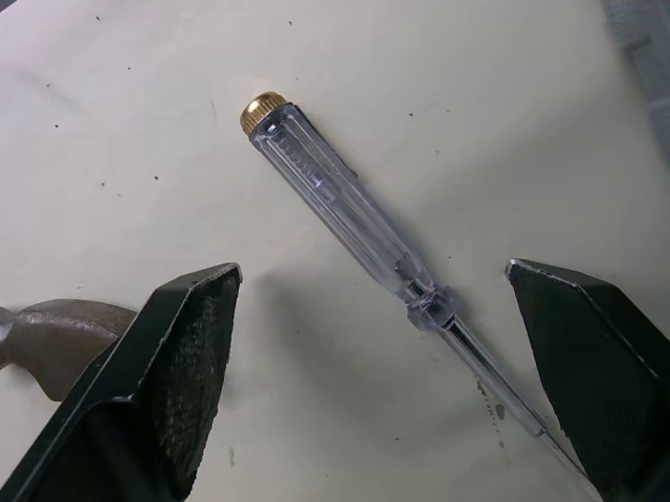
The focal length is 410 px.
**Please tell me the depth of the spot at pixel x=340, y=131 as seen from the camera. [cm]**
Around 10.5 cm.

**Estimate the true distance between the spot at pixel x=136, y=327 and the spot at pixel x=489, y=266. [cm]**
Estimated: 8.0 cm.

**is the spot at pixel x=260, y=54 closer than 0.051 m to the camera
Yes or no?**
No

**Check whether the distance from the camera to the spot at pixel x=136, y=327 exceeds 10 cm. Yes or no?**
No

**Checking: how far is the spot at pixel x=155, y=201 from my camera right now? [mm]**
Close to 115 mm.

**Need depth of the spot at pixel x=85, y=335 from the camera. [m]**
It's roughly 0.111 m from the lens.

